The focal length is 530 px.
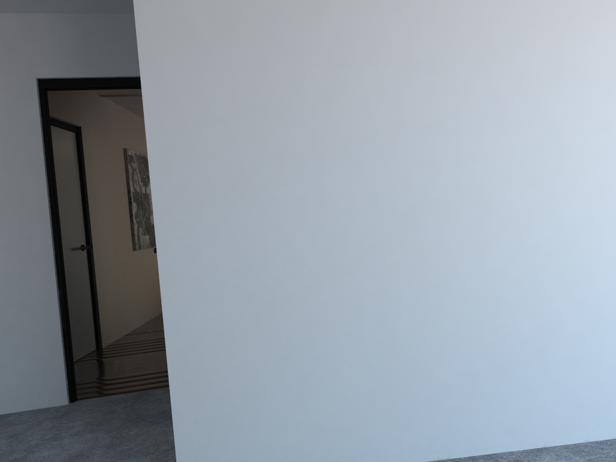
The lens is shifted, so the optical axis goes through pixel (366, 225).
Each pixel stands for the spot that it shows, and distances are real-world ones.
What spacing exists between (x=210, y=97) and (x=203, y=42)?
22cm

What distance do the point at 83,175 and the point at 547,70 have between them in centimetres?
436

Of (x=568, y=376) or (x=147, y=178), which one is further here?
(x=147, y=178)

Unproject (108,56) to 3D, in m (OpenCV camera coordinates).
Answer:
(-1.68, -1.10, 3.45)

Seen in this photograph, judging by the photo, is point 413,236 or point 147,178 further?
point 147,178

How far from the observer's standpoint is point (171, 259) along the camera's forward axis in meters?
2.13

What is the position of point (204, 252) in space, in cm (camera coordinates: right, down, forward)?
(-66, 11, 215)

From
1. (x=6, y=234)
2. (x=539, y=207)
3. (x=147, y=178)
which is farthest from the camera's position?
(x=147, y=178)

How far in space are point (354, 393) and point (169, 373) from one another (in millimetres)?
755

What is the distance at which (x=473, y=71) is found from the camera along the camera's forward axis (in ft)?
7.30

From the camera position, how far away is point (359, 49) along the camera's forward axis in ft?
7.16

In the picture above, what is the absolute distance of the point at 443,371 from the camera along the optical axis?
7.34ft

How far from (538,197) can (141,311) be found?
17.1ft

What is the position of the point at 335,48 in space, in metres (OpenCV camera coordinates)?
(-0.12, -0.73, 2.17)

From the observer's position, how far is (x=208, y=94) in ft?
7.01

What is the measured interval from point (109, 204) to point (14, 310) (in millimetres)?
2292

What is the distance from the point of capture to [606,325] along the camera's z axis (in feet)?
7.53

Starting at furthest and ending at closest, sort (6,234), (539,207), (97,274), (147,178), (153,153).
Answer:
(147,178) → (97,274) → (6,234) → (539,207) → (153,153)

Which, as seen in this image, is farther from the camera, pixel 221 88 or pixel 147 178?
pixel 147 178

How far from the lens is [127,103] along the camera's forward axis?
19.4 ft

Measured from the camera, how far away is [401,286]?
2.21 m

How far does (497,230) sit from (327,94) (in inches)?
35.8

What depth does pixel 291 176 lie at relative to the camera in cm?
217
